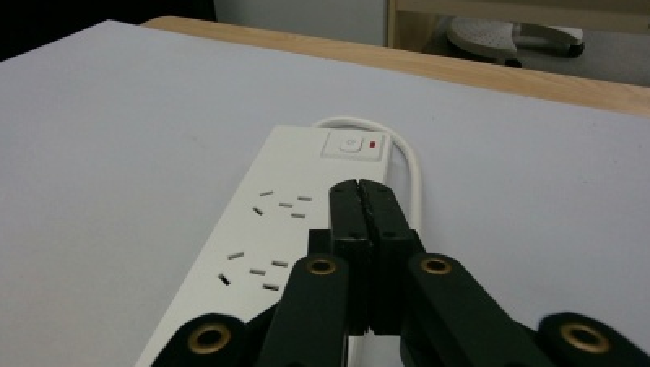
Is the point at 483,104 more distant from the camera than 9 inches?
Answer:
yes
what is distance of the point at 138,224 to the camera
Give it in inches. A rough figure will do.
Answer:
9 inches
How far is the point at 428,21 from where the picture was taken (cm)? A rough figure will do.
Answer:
169 centimetres
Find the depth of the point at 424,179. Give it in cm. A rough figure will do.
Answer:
24 centimetres
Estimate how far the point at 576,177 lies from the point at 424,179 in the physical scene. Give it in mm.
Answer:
96 millimetres
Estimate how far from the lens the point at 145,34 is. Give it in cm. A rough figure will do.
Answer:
50 centimetres
